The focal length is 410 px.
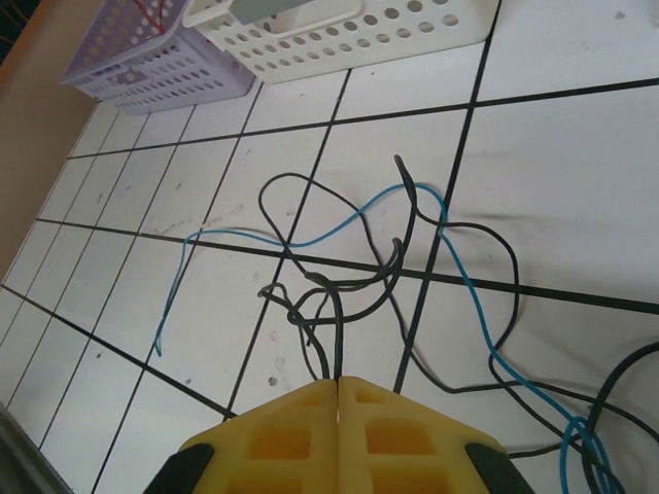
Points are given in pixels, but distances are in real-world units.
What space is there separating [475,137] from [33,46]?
0.717m

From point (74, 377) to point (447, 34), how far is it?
1.287ft

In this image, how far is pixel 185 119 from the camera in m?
0.420

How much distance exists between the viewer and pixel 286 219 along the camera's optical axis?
272mm

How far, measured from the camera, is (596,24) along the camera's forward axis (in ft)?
0.649

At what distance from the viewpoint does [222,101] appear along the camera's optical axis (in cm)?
38.8

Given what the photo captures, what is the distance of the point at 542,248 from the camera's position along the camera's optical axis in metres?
0.173

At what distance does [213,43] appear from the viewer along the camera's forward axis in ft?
1.014

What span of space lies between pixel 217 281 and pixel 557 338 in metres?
0.214

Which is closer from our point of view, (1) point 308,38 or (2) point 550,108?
(2) point 550,108

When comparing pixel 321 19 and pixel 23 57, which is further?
pixel 23 57

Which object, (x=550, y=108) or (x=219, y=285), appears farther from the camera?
(x=219, y=285)

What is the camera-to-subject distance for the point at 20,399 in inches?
15.43

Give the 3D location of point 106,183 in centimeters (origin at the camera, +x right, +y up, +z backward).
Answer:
(-26.3, 8.0, -47.7)

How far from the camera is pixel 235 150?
0.342 meters

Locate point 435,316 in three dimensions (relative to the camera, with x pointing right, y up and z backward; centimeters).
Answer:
(4.9, -3.0, -18.8)

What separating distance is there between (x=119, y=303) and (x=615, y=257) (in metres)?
0.358
